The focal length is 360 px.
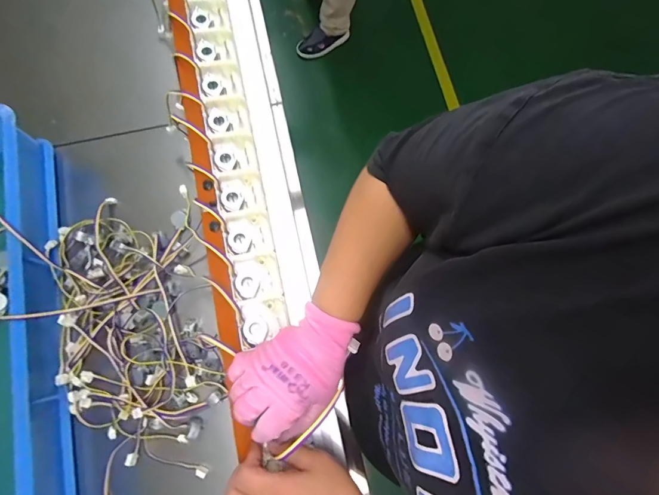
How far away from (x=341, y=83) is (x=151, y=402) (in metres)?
1.495

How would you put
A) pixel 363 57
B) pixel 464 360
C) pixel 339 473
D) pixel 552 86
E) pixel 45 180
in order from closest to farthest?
pixel 552 86
pixel 464 360
pixel 339 473
pixel 45 180
pixel 363 57

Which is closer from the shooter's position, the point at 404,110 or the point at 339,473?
the point at 339,473

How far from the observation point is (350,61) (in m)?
1.577

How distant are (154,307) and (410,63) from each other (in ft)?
5.010

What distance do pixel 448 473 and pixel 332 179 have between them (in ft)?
5.098

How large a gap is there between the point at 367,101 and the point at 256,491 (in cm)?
161.5

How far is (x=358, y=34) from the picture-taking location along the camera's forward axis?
1526 millimetres

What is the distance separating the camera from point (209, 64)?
0.455 metres

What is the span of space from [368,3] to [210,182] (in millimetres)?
1415

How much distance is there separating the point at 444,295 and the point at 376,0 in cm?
161.0

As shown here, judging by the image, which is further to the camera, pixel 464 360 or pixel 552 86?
pixel 464 360

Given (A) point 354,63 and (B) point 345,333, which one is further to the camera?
(A) point 354,63

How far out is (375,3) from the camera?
147.5 cm

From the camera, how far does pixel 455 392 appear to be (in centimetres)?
23.2

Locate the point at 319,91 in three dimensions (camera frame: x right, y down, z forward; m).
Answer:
(-0.044, -0.688, 1.611)

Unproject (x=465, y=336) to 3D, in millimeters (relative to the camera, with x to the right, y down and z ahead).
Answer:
(84, 55, 223)

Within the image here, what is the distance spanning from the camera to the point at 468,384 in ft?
0.732

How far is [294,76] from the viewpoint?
61.57 inches

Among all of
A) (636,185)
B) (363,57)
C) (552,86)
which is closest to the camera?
(636,185)

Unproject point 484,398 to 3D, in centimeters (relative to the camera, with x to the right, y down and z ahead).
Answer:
(9.3, 9.0, 21.7)

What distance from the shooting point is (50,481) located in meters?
0.441

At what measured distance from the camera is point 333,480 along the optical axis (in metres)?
0.316
